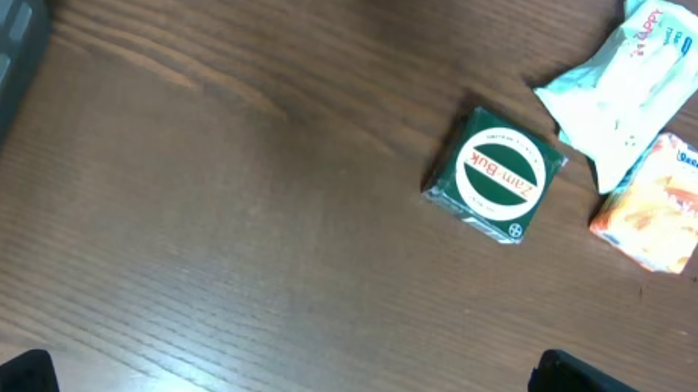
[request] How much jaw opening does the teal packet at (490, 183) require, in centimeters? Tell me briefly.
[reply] The breadth of the teal packet at (490, 183) is about 6.2 cm.
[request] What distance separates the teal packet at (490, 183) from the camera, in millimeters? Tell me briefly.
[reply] The teal packet at (490, 183) lies at roughly 296 mm from the camera.
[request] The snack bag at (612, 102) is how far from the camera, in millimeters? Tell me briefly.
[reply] The z-distance from the camera to the snack bag at (612, 102) is 302 mm.
